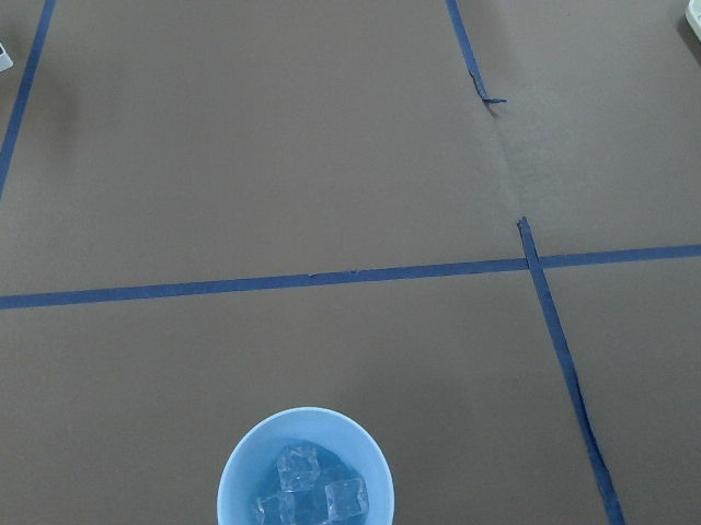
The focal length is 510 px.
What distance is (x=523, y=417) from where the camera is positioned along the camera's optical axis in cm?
32.5

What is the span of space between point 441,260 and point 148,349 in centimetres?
21.3

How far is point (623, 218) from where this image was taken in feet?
1.320

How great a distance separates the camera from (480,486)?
30.4cm

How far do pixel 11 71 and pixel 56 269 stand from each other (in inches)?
8.57

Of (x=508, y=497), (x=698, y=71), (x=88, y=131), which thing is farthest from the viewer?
(x=698, y=71)

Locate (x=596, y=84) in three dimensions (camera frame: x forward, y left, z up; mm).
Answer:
(474, -229, 169)

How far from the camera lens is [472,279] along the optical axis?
0.371 metres

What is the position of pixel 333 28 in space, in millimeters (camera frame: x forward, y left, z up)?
(495, 17, 230)

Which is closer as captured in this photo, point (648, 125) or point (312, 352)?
point (312, 352)

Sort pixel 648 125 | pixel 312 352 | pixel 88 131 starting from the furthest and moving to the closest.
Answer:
pixel 648 125, pixel 88 131, pixel 312 352

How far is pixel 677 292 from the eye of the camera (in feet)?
1.223

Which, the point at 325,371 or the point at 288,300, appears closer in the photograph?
the point at 325,371

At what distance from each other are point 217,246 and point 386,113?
0.189 m

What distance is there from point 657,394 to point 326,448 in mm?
223

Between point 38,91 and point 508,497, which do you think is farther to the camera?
point 38,91

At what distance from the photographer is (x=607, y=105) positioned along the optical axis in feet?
1.513

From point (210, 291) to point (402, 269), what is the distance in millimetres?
138

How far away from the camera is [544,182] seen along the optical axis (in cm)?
41.6

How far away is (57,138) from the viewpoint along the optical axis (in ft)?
1.364

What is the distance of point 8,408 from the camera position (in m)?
0.314

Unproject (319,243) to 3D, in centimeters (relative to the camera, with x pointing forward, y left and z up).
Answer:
(37.9, 2.4, 1.6)

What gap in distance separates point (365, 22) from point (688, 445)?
17.50 inches
